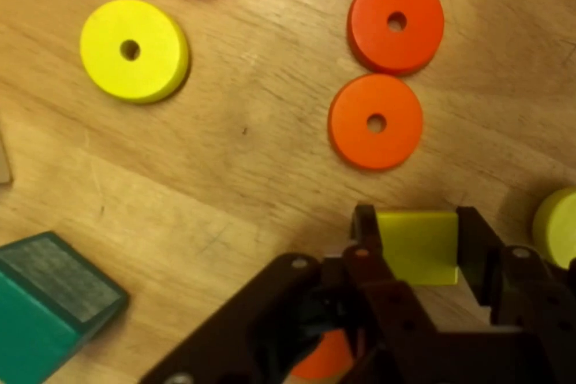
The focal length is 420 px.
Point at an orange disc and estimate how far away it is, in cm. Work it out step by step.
Position in the image: (397, 15)
Edge pixels: (348, 24), (444, 24)
Size in pixels = 444 - 348 = 96 px
True size: about 3.6 cm
Depth = focal length * true size / size in pixels = 420 * 3.6 / 96 = 15.8 cm
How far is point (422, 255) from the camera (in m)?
0.164
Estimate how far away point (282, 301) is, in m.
0.103
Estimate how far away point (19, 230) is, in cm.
16.3
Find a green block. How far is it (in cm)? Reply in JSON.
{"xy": [45, 299], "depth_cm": 13.2}
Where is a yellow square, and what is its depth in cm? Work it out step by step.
Position in the image: (417, 232)
Edge pixels: (417, 212), (417, 284)
Size in pixels = 284 - 212 = 72 px
True size: about 2.9 cm
Depth = focal length * true size / size in pixels = 420 * 2.9 / 72 = 16.9 cm
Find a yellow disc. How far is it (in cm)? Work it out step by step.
Position in the image: (133, 38)
Edge pixels: (112, 94), (156, 7)
Size in pixels = sqrt((156 - 112)^2 + (94 - 7)^2) = 97 px
True size: about 3.5 cm
Depth = focal length * true size / size in pixels = 420 * 3.5 / 97 = 15.2 cm
